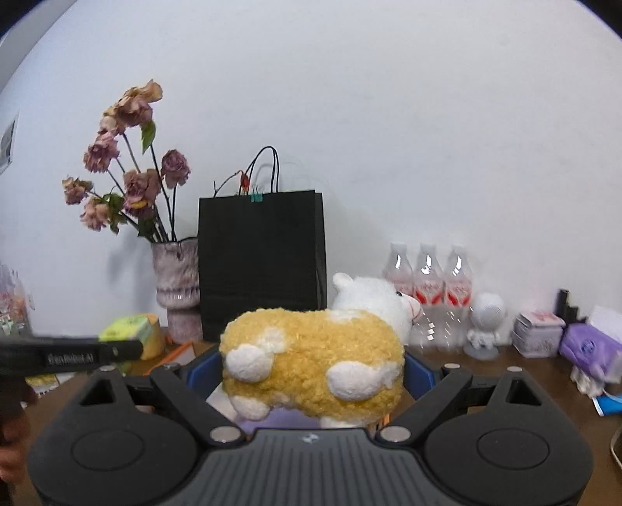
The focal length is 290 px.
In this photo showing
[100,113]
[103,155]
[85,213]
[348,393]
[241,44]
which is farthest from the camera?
[100,113]

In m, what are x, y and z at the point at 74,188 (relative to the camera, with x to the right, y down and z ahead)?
(-0.569, -0.219, 0.490)

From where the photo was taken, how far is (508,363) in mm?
484

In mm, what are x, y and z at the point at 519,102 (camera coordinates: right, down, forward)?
(479, -411, 441)

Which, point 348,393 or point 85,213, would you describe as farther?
point 85,213

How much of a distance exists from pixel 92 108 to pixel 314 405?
120.2cm

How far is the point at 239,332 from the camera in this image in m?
0.124

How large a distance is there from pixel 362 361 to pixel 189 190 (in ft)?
2.293

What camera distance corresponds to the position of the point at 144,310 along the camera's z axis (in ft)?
2.567

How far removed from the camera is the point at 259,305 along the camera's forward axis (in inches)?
21.99

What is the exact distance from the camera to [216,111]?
0.603 metres

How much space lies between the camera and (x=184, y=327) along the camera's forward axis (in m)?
0.624

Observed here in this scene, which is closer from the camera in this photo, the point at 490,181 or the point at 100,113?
the point at 490,181

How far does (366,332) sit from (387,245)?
19.93 inches

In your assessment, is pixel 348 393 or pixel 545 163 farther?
pixel 545 163

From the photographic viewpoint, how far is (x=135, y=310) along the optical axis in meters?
0.794

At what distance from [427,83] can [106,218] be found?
756 mm

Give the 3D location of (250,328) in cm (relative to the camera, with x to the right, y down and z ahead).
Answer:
(-2.7, 2.1, 12.4)

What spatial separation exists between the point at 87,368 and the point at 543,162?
2.665ft

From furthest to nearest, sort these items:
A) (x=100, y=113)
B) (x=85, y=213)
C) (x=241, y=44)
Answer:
(x=100, y=113) > (x=241, y=44) > (x=85, y=213)

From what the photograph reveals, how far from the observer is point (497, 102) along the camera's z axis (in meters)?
0.458

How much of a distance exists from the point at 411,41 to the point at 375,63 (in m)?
0.116

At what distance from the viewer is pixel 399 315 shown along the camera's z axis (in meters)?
0.152
